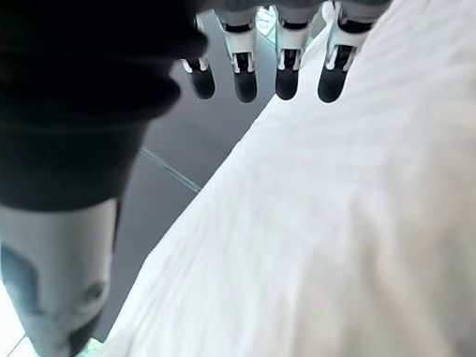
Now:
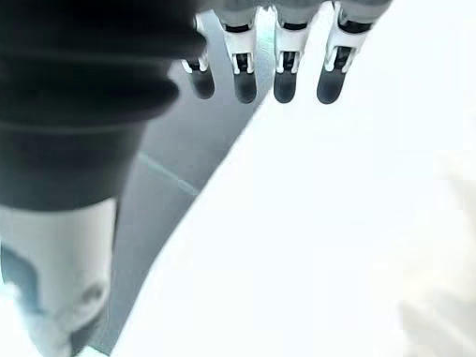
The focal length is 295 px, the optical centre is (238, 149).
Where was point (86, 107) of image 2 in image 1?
on the gripper
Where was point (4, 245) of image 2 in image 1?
on the gripper
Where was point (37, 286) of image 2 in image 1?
on the gripper
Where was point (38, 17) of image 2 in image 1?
on the gripper
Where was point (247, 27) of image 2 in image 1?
on the gripper
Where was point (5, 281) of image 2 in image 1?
on the gripper
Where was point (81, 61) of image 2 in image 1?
on the gripper
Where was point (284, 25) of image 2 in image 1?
on the gripper
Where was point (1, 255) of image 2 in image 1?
on the gripper
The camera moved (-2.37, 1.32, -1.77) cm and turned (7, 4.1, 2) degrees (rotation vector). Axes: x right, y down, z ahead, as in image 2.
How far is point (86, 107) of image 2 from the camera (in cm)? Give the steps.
Match in image 1: it moves with the camera, so can't triangulate
Depth by eye ≈ 5.6 cm
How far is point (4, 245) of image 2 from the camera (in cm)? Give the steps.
Match in image 1: it moves with the camera, so can't triangulate
Depth by eye ≈ 6.7 cm
